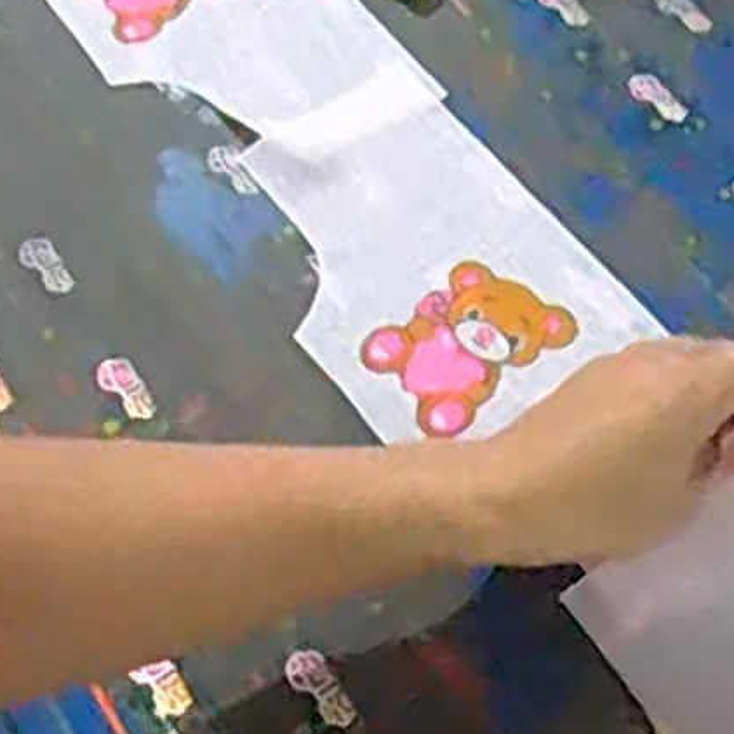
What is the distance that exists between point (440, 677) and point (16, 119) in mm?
335

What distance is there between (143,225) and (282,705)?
231 millimetres

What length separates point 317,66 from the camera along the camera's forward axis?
658 mm

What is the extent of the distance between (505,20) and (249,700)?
1.232 ft

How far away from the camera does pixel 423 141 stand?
637 mm

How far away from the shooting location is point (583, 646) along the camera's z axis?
0.514 meters

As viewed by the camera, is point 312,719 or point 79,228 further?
point 79,228

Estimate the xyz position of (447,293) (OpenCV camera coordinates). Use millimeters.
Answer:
(37, -34, 596)

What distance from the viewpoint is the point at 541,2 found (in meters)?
0.691

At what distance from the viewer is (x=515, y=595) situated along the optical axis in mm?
520

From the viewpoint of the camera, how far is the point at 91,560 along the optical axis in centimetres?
40.8

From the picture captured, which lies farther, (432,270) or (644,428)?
(432,270)

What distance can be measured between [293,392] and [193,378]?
44mm

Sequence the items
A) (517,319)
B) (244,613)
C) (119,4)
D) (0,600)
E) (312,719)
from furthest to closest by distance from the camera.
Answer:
(119,4)
(517,319)
(312,719)
(244,613)
(0,600)

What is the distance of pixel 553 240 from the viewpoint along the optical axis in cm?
61.0

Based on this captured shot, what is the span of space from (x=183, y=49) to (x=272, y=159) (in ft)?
0.274

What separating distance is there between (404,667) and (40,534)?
0.174 m

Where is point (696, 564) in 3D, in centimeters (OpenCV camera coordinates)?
(12.9, 7.7, 52.3)

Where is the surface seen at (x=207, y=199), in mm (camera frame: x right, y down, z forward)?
(-76, -80, 618)

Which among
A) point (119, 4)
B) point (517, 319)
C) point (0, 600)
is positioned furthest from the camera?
point (119, 4)

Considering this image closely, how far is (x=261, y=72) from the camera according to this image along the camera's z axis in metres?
0.654

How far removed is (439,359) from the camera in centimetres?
58.4

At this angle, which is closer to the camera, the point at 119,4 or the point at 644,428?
the point at 644,428
